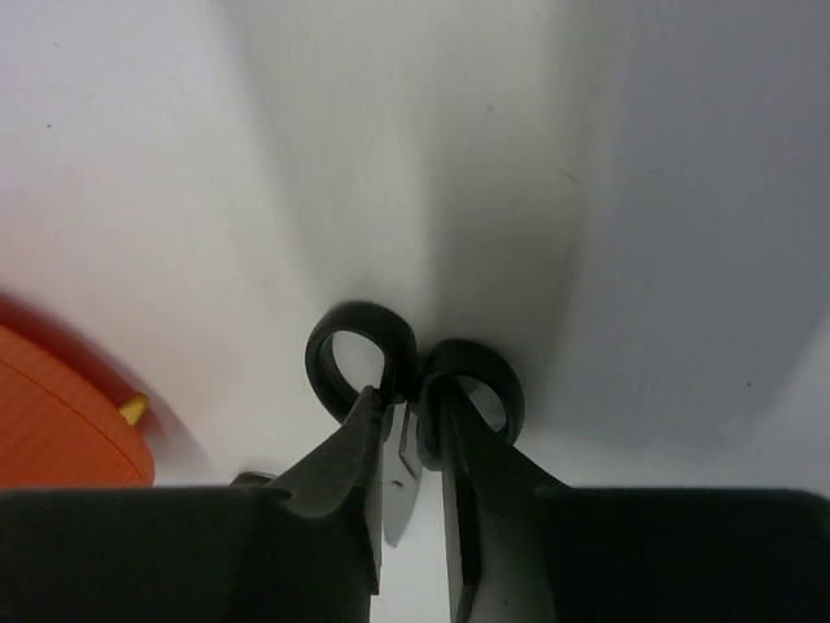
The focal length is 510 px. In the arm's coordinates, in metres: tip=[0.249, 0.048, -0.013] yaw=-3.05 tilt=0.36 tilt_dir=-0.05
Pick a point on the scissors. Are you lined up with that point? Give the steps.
Scissors: pixel (410, 379)
Spot straight below the gripper: (414, 395)
Gap right in the image ≈ -0.001 m
Gap up in the image ≈ 0.008 m
Image right, in the arm's axes = (cos(yaw), sin(yaw)) = (cos(-3.05), sin(-3.05)) = (-0.996, -0.091)
Image up, in the arm's axes = (-sin(yaw), cos(yaw)) = (0.091, -0.996)
Move = gap right · image right + gap up · image up = -0.001 · (-0.996, -0.091) + 0.008 · (0.091, -0.996) = (0.002, -0.008) m
Target = tip + move = (0.249, 0.048) + (0.002, -0.008) = (0.251, 0.040) m
Length of the move = √(0.002² + (-0.008)²) = 0.008 m
Lined up (within 0.02 m)? 0.008 < 0.02, so yes
